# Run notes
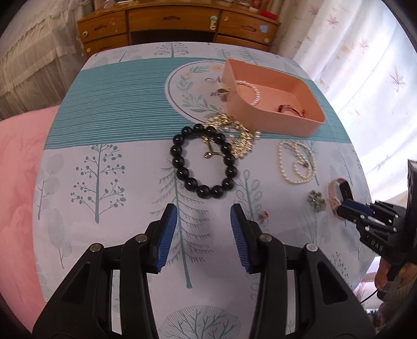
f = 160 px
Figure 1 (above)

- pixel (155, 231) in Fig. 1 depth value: 8.1 centimeters
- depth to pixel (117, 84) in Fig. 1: 24.6 centimeters
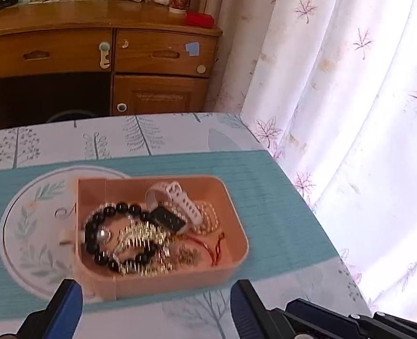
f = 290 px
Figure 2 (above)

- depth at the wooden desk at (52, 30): 71.8 centimeters
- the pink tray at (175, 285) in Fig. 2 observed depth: 27.4 centimeters
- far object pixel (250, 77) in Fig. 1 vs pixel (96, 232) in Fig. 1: Pixel (250, 77) in Fig. 1
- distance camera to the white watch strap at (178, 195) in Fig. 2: 31.6 centimeters
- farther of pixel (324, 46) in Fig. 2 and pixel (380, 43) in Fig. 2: Pixel (324, 46) in Fig. 2
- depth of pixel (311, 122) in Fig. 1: 20.5 centimeters
